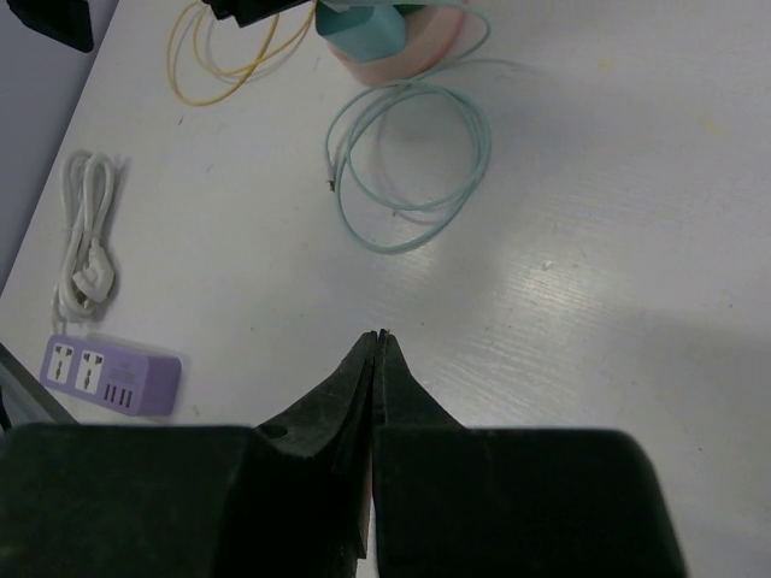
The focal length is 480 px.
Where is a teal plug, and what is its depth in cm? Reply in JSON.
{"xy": [370, 33], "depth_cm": 28.6}
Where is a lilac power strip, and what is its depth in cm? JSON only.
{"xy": [127, 379], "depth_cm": 37.9}
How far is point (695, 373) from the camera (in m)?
0.22
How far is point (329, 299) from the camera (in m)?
0.34
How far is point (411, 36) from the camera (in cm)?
30.6
